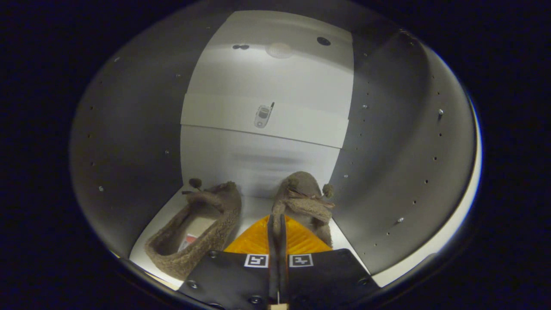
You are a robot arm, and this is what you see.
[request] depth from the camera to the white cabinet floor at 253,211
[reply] Approx. 0.245 m.
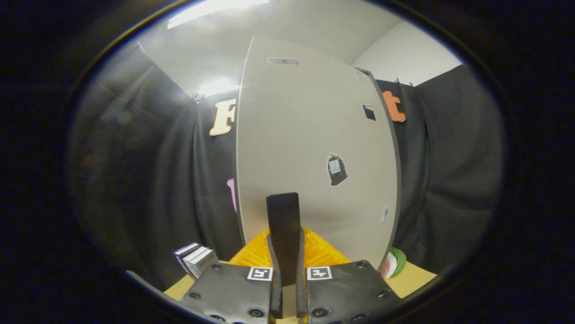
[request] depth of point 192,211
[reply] Approx. 0.701 m.
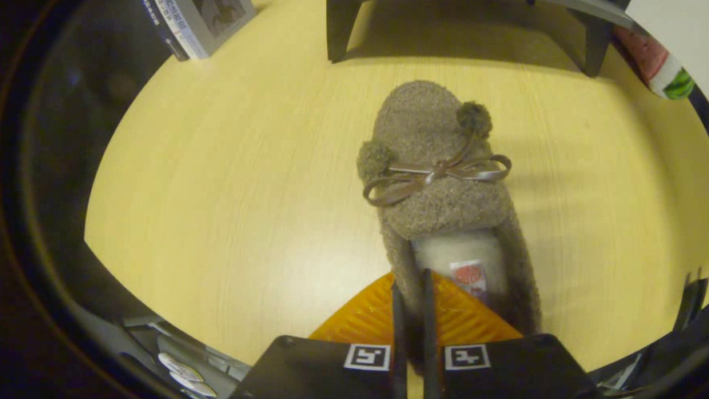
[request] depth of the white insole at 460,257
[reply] Approx. 0.138 m.
